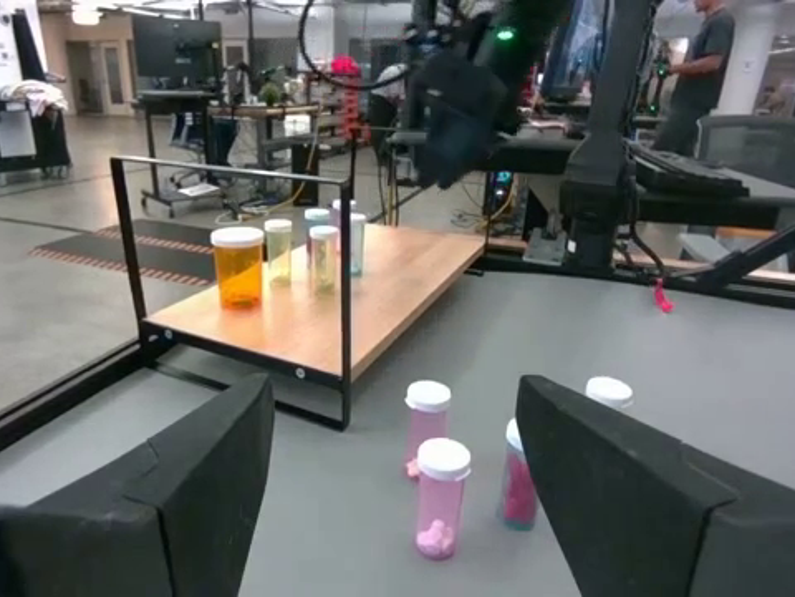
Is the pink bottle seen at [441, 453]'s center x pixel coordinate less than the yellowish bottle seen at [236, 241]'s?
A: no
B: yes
A: no
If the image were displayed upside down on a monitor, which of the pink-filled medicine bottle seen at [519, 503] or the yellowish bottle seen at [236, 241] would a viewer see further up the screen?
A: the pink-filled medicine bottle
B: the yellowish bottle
A: the pink-filled medicine bottle
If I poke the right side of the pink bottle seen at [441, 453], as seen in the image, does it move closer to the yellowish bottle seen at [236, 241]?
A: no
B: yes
B: yes
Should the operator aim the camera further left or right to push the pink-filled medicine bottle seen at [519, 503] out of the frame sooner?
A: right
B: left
B: left
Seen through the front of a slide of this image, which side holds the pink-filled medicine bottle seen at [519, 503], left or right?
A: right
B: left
A: right
